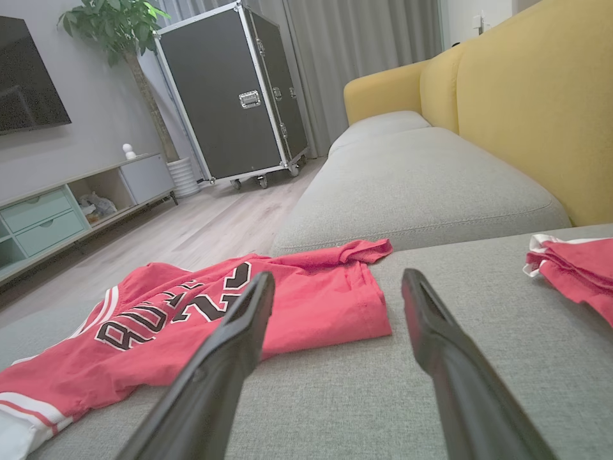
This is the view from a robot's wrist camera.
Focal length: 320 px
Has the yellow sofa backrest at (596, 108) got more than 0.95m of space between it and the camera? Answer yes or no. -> No
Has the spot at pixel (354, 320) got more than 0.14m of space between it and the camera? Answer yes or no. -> Yes
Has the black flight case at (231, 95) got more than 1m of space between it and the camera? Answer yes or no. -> Yes
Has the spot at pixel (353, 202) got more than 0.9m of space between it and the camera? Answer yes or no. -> No
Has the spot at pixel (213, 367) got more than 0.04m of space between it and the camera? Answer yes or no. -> Yes
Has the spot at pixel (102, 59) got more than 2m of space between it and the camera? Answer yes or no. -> Yes
